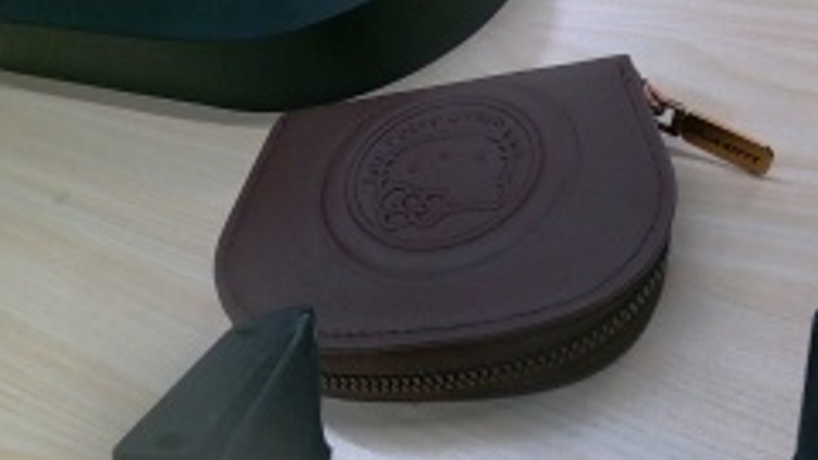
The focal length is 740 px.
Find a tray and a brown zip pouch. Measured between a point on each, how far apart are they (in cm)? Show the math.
Tray: pixel (250, 5), depth ~ 29.6 cm
Brown zip pouch: pixel (455, 209), depth ~ 16.9 cm
Gap across the image ~ 13.3 cm
Depth gap = 29.6 - 16.9 = 12.7 cm
Total distance = sqrt(gap across the image**2 + depth gap**2) = sqrt(13.3**2 + 12.7**2) = 18.4 cm
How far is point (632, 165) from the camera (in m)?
0.166
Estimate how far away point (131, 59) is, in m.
0.262
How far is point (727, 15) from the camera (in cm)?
22.4
